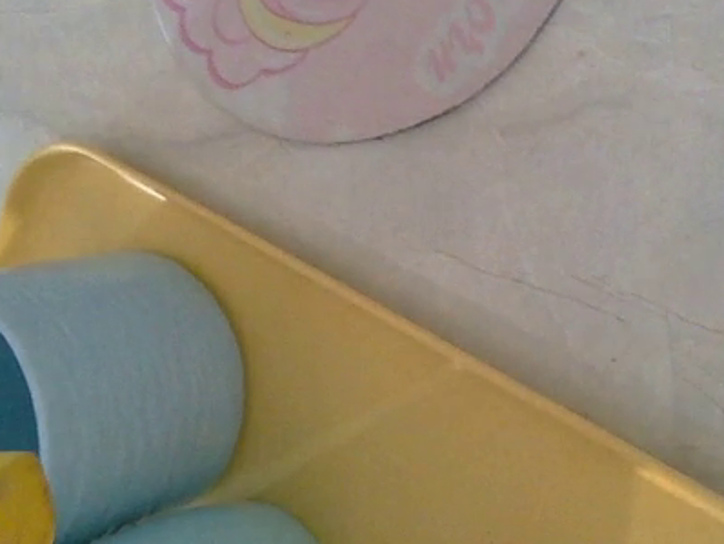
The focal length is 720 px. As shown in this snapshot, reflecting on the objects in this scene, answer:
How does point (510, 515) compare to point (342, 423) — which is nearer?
point (510, 515)

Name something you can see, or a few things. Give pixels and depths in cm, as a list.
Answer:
- yellow tray (453, 472): 23.7 cm
- blue cup (53, 381): 20.1 cm

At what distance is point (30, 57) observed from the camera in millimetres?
316

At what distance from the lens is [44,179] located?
30.1cm

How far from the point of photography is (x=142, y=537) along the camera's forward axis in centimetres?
21.5

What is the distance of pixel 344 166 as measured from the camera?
252 millimetres

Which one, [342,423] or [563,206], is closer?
[563,206]

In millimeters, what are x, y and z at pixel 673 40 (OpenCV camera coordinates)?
(92, -68, 203)

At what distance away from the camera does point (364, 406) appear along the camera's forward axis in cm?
24.9

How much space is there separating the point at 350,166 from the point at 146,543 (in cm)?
13.4

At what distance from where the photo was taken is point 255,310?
0.874 feet

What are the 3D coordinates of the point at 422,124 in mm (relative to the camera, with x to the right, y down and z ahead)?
(21, -50, 238)

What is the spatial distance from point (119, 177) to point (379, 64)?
0.117 metres

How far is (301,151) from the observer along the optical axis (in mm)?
259

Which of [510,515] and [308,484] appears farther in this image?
[308,484]

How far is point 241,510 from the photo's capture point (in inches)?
9.80

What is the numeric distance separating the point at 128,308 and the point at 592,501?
157mm

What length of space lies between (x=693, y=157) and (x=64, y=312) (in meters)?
0.192
